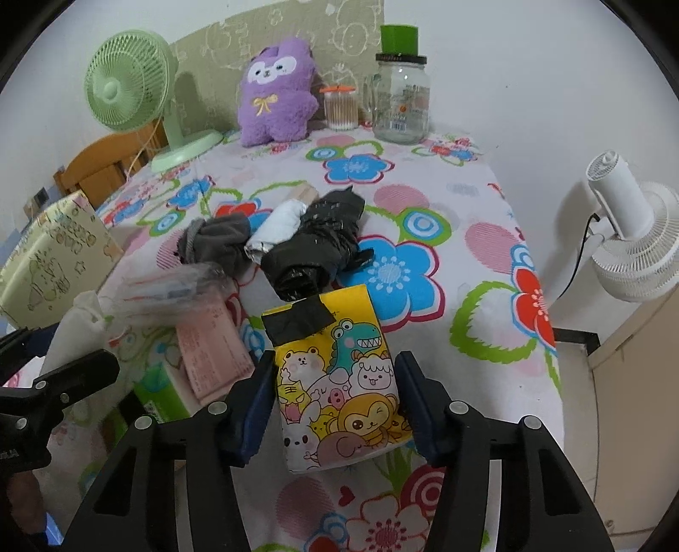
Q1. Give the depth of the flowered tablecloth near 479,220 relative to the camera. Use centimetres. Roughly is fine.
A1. 21 cm

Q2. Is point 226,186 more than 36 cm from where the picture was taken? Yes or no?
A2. no

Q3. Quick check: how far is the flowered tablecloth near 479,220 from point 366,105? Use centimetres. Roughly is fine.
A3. 31 cm

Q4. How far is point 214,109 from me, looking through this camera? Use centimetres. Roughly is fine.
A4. 44 cm

